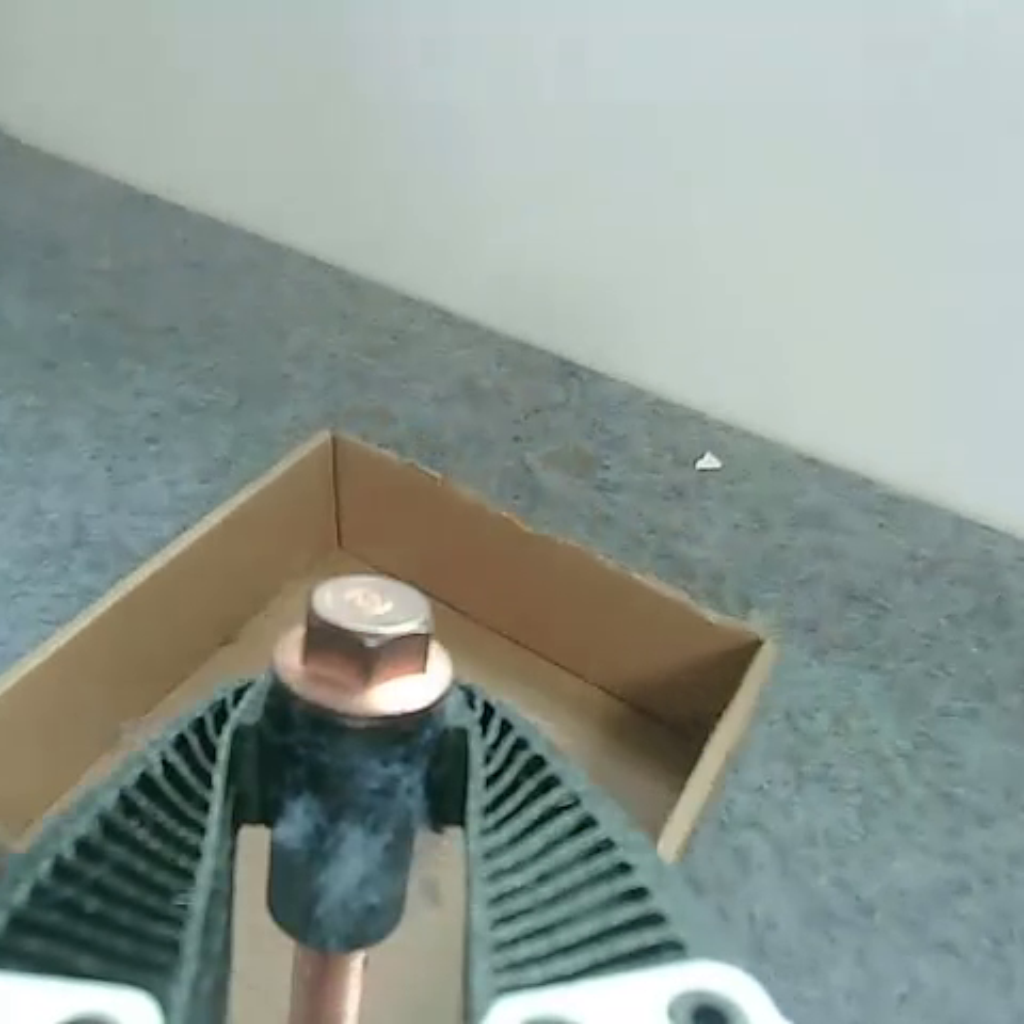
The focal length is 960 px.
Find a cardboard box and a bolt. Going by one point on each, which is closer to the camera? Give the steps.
Cardboard box: pixel (643, 683), depth ≈ 28.9 cm
Bolt: pixel (368, 630), depth ≈ 10.4 cm
Compare the depths: 10.4 < 28.9
Closer: bolt
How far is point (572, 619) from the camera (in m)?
0.291
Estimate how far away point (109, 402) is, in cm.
39.4
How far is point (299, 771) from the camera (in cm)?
11.0
